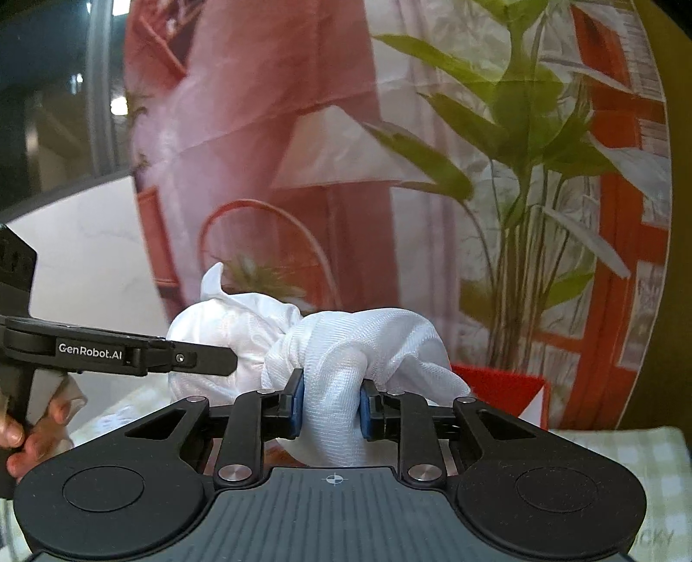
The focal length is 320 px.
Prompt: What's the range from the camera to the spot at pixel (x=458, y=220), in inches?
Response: 15.5 in from the camera.

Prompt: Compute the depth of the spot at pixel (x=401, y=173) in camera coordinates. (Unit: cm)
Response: Maybe 41.4 cm.

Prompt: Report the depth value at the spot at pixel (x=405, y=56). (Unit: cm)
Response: About 33.3 cm.

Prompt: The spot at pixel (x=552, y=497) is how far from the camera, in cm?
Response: Maybe 4.0 cm.

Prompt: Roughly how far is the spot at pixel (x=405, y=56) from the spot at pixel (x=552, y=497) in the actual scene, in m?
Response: Roughly 0.471 m.

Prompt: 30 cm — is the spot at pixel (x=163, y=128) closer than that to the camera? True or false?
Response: false

